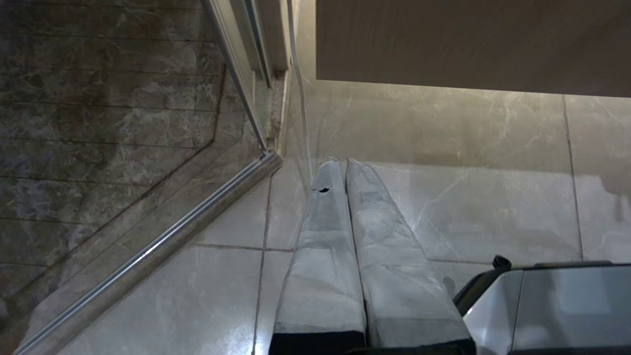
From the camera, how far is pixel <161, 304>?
57.0 cm.

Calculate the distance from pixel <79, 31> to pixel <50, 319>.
51.1 cm.

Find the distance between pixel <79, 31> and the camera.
69.4 cm.

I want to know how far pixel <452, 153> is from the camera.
65.8 cm.

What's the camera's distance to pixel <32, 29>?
69.2 cm.

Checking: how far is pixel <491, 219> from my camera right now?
62.4 cm.

